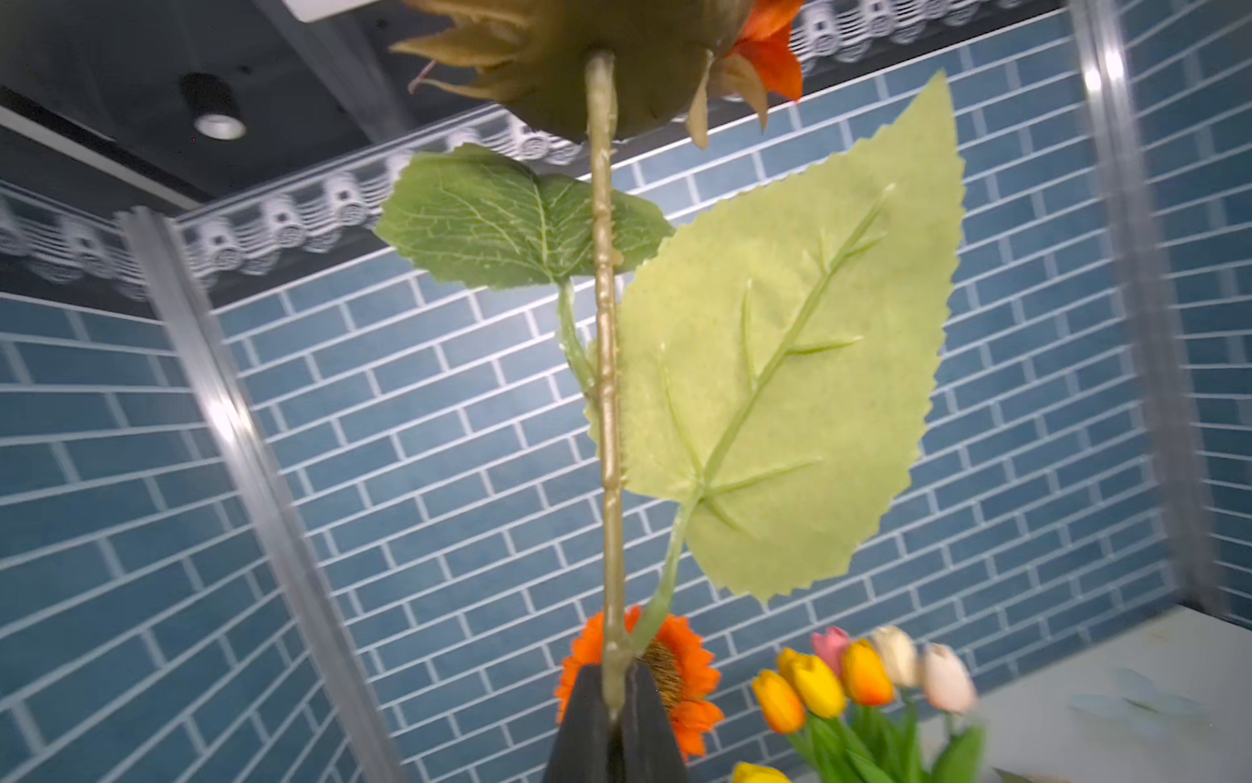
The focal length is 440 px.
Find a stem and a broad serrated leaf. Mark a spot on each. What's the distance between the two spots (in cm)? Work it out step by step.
Stem: at (606, 303), depth ~ 8.6 cm
Broad serrated leaf: at (784, 308), depth ~ 8.5 cm
Difference across the image ~ 3.5 cm
Depth difference = 8.6 - 8.5 = 0.1 cm
Distance = sqrt(difference across the image**2 + depth difference**2) = sqrt(3.5**2 + 0.1**2) = 3.5 cm
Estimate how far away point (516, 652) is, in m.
0.62
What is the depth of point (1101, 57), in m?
0.58
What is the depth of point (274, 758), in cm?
46.5
